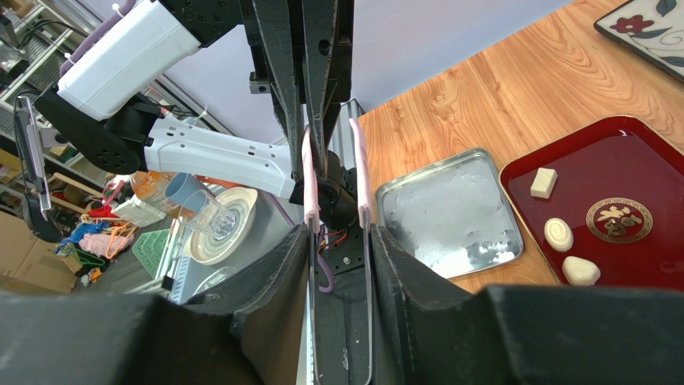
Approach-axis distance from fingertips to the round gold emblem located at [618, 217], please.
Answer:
13.2 cm
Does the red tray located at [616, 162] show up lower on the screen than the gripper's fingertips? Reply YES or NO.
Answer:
NO
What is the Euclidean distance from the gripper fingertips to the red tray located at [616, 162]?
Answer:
41.6 cm
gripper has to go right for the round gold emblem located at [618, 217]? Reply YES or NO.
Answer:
YES
